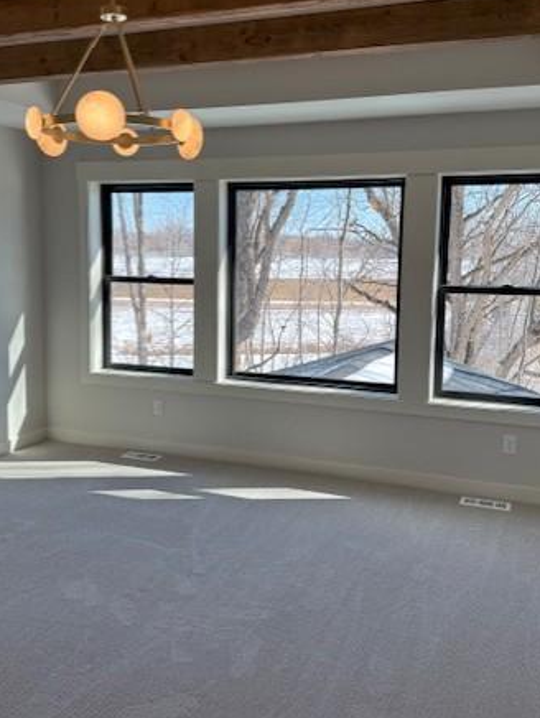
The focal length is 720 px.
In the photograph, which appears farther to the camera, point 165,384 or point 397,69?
point 165,384

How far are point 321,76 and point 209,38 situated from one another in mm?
738

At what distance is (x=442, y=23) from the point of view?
3.31m

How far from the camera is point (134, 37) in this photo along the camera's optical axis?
3.85m

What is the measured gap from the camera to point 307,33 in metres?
3.54

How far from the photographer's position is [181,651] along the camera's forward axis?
113 inches

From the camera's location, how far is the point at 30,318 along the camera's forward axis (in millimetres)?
5666

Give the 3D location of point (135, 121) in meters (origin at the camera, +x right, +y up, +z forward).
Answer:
(-0.49, 0.87, 2.57)

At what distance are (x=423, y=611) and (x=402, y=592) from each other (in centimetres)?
19

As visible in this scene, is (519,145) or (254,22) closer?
(254,22)

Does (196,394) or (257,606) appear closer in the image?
(257,606)

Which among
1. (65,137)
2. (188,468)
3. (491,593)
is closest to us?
(65,137)

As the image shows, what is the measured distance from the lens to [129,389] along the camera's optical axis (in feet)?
18.5

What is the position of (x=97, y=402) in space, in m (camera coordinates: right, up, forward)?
(-1.38, -0.35, 5.76)

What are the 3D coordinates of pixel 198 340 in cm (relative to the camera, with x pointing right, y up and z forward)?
(-54, 14, 537)

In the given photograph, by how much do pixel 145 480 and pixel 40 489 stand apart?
0.69m

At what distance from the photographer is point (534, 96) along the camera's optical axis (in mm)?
3948

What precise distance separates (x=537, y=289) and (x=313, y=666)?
2.79 metres

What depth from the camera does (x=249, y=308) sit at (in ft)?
17.7

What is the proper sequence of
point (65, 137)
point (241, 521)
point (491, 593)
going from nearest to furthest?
point (65, 137)
point (491, 593)
point (241, 521)

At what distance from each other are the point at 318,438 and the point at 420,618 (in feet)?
6.67

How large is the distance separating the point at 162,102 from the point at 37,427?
9.30ft

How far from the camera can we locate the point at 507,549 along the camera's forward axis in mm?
3880
